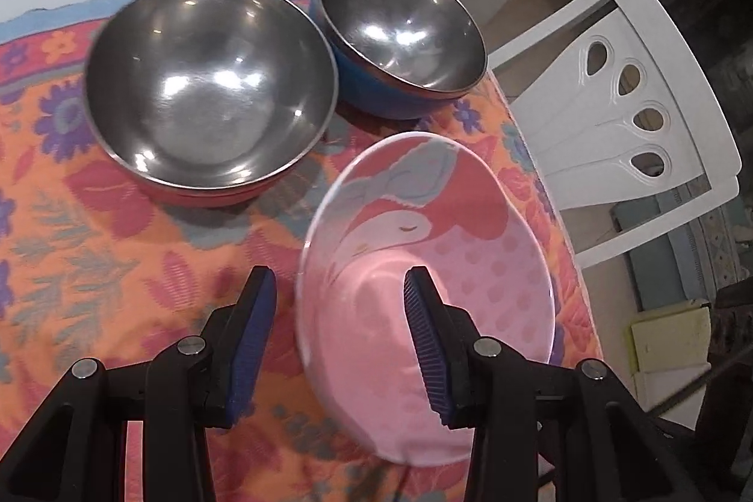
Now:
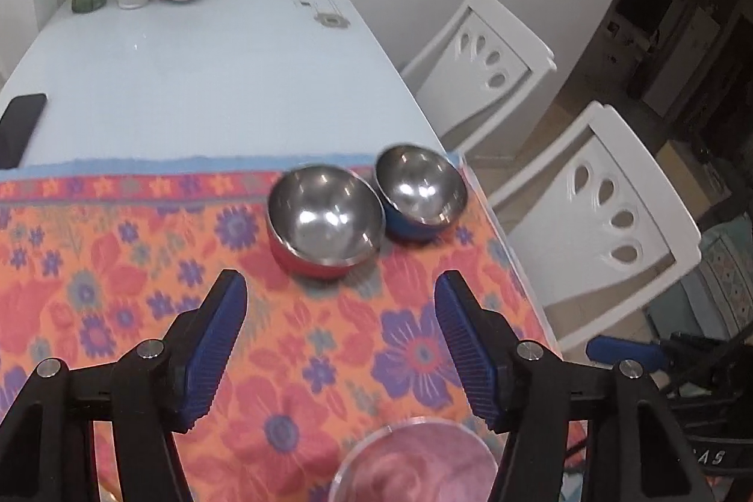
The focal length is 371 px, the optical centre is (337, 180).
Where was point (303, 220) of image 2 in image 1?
[170, 90]
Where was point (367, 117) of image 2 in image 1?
out of view
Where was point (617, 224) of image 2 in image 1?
[642, 123]
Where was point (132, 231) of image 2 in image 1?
out of view
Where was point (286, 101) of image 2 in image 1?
out of view
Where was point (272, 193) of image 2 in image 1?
[100, 44]
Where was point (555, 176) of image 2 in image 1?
[562, 50]
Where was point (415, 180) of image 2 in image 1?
[390, 17]
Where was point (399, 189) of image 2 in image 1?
[361, 31]
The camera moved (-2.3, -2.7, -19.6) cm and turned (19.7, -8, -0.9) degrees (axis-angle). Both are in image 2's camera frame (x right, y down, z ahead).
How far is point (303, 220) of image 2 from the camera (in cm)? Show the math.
Same point in image 1: (170, 90)
Lens distortion: too large to triangulate
Estimated depth ≈ 39.9 cm
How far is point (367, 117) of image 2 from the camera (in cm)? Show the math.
Same point in image 1: out of view, so can't triangulate
Estimated depth ≈ 59.8 cm
